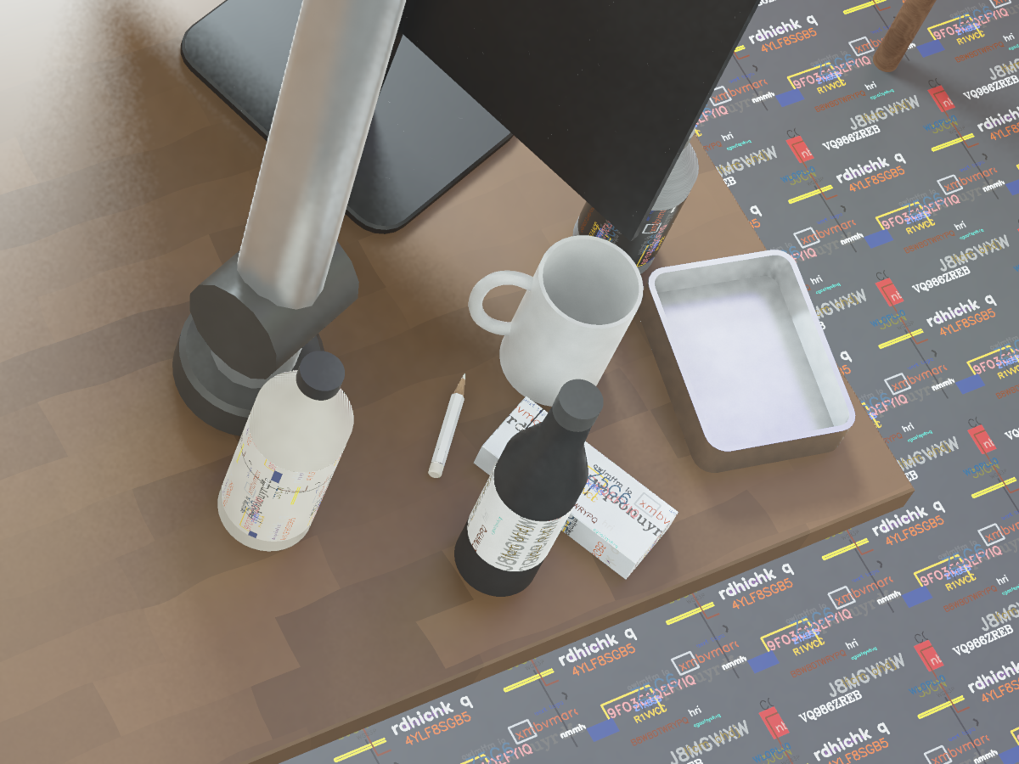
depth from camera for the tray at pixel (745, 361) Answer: around 2.87 m
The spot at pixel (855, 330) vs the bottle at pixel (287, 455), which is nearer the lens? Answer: the bottle at pixel (287, 455)
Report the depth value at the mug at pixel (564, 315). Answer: around 2.72 m
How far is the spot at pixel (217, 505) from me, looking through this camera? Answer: around 2.71 m
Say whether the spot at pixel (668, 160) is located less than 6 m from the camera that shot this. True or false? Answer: true
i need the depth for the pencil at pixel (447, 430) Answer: around 2.77 m
